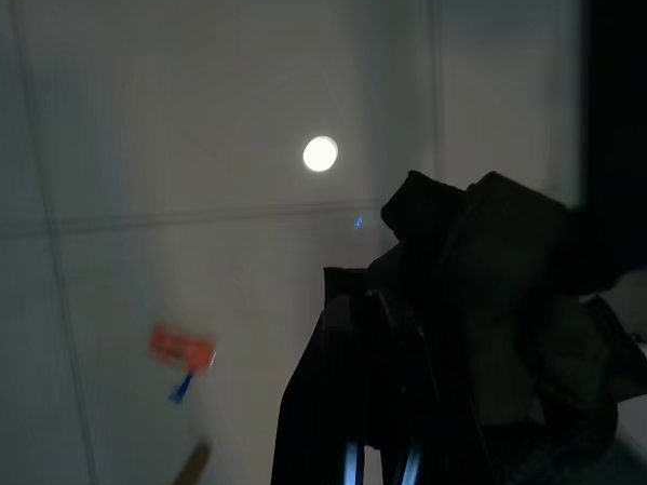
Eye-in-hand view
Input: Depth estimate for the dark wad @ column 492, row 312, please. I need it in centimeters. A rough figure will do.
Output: I'd say 11 cm.
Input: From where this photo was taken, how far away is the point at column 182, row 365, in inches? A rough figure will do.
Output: It's about 27 in away.
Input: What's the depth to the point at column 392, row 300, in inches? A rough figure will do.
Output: That's 4 in.
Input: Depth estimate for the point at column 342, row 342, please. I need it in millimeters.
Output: 78 mm or so.
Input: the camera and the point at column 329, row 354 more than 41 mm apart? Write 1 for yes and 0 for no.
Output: 1
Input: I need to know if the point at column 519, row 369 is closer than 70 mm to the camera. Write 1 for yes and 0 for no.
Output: 0
